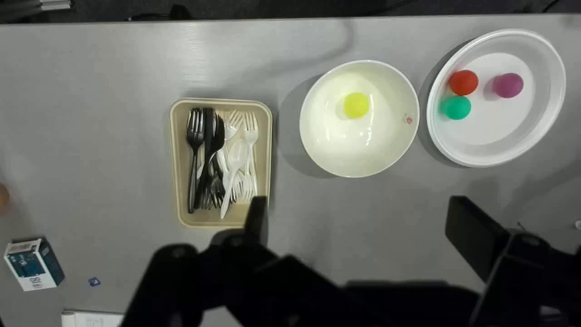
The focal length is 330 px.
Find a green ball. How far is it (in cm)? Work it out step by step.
Pixel: (456, 108)
Edges: (455, 96), (455, 119)
Span in pixels = 119 − 96 = 23 px
Actual span ≈ 3.7 cm
Distance = focal length × actual span ÷ span in pixels = 330 × 3.7 ÷ 23 = 53.1 cm
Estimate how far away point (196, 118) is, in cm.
53.0
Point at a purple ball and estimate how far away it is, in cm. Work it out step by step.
Pixel: (508, 85)
Edges: (507, 73), (507, 97)
Span in pixels = 97 − 73 = 24 px
Actual span ≈ 3.9 cm
Distance = focal length × actual span ÷ span in pixels = 330 × 3.9 ÷ 24 = 53.6 cm
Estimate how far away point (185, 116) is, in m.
0.526
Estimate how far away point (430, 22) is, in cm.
51.9
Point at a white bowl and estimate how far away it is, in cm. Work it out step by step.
Pixel: (390, 145)
Edges: (359, 60), (359, 177)
Span in pixels = 177 − 60 = 117 px
Actual span ≈ 17.8 cm
Distance = focal length × actual span ÷ span in pixels = 330 × 17.8 ÷ 117 = 50.2 cm
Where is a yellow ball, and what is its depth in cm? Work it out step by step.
Pixel: (356, 105)
Edges: (342, 105), (369, 105)
Span in pixels = 369 − 342 = 27 px
Actual span ≈ 4.2 cm
Distance = focal length × actual span ÷ span in pixels = 330 × 4.2 ÷ 27 = 51.3 cm
